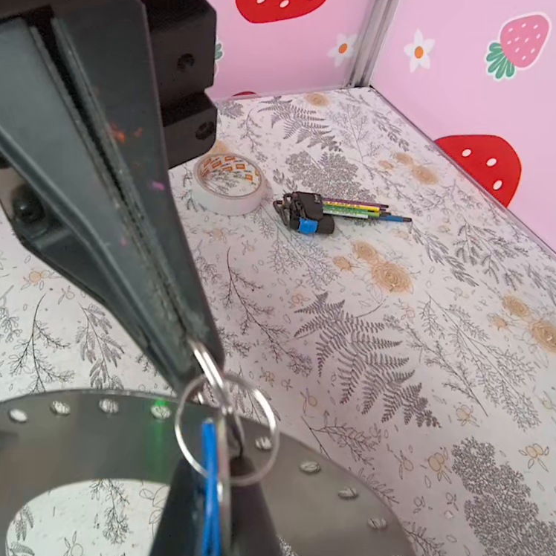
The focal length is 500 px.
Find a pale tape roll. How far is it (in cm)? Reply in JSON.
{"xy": [227, 189], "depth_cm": 61.6}
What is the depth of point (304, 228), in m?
0.59
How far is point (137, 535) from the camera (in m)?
0.35
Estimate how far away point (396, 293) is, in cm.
55.1
